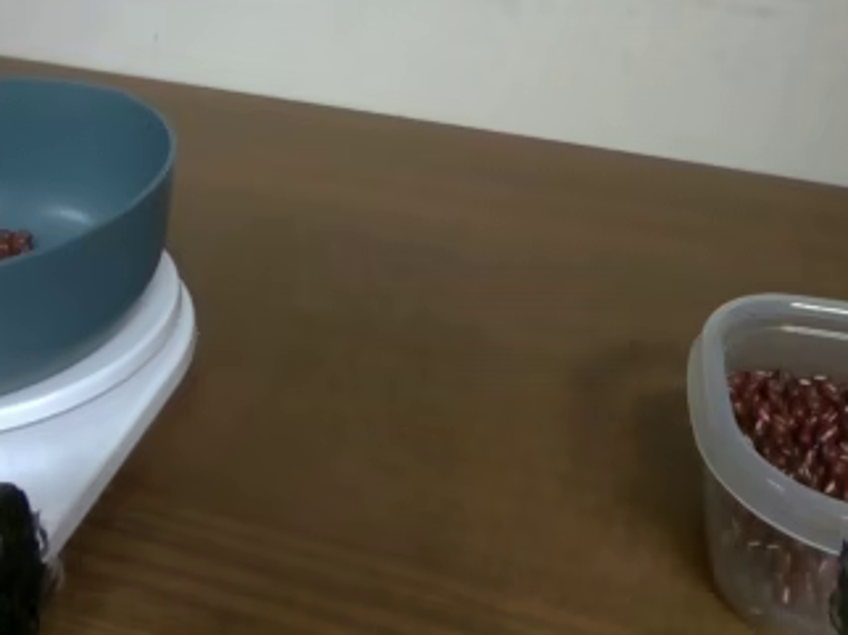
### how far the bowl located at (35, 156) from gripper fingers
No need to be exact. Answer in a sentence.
The bowl located at (35, 156) sits 36 centimeters from the gripper's fingertips.

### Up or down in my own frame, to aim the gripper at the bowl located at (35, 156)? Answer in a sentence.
To aim directly at the bowl located at (35, 156), the end effector must shift, in its own frame, down.

